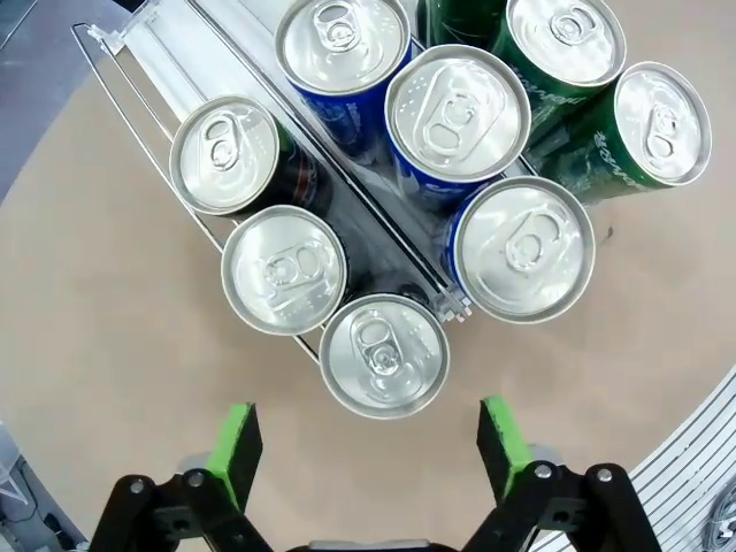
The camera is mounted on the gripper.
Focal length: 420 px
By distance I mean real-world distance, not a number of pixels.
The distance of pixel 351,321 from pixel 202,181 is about 8.6 cm.
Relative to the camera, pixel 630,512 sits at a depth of 7.1 cm.
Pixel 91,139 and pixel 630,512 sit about 42.5 cm from each other.
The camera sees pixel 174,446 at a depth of 31.6 cm.
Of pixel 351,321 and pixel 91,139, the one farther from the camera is pixel 91,139.
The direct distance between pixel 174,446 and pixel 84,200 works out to 23.3 cm.
